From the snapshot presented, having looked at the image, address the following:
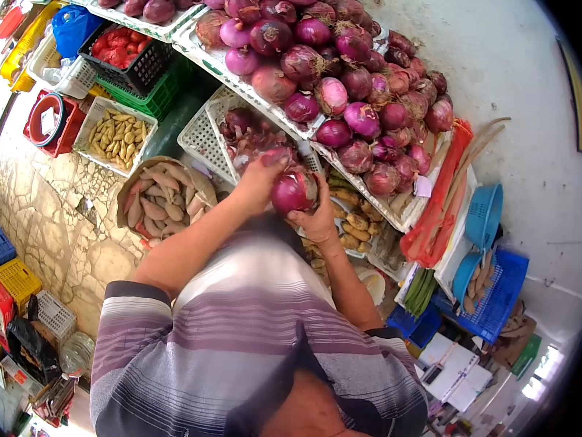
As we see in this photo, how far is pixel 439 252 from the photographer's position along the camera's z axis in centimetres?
82.4

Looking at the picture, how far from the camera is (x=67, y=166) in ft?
2.809

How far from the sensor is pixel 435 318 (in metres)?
1.776

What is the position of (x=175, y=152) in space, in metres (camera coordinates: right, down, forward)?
(-0.618, -0.359, 1.051)

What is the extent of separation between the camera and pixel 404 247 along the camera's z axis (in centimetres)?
82.2

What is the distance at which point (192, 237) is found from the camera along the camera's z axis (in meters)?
0.352

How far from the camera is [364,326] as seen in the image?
1.369 feet

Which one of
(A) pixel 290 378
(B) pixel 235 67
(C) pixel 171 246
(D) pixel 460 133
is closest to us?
(A) pixel 290 378

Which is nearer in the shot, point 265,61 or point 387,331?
point 387,331

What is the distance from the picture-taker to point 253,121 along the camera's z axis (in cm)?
85.5

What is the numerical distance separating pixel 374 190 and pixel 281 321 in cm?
46.7

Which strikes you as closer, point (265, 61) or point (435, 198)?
point (265, 61)

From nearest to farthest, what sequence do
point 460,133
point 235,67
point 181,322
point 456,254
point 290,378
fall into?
1. point 290,378
2. point 181,322
3. point 235,67
4. point 460,133
5. point 456,254

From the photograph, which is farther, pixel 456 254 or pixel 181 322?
pixel 456 254

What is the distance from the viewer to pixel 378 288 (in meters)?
1.416

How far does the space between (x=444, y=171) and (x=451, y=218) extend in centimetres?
22.0

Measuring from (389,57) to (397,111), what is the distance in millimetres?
284

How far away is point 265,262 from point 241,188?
5.59 inches

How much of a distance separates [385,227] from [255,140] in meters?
0.946

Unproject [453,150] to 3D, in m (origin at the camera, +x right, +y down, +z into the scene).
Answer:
(0.700, -0.273, 0.731)

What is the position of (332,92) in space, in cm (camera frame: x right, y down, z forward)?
(10.4, -29.2, 45.7)

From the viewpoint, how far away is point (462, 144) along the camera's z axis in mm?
715

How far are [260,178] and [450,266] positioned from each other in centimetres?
109.5
